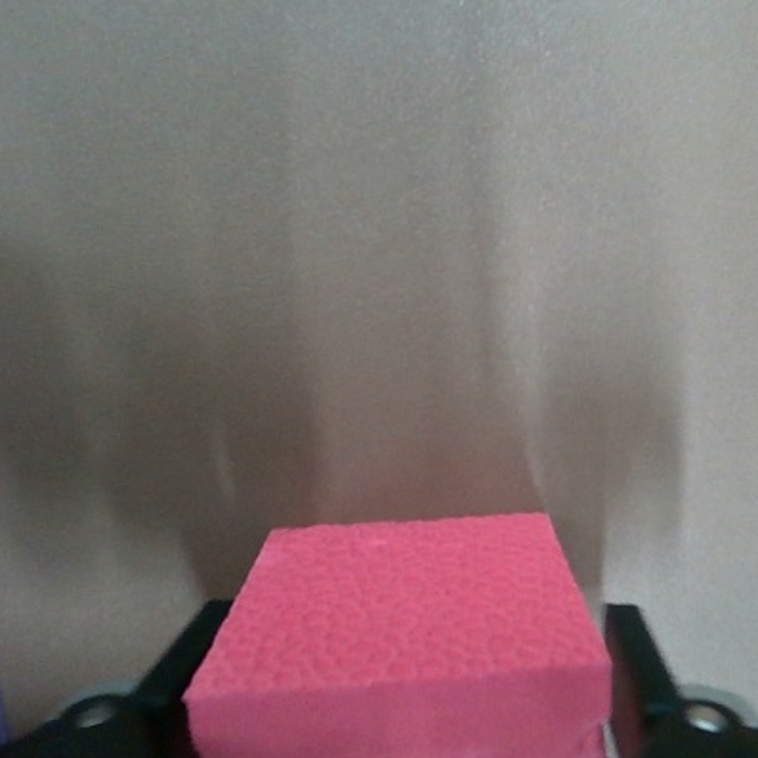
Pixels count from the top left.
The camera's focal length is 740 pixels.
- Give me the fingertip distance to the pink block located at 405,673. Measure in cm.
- roughly 6.0 centimetres
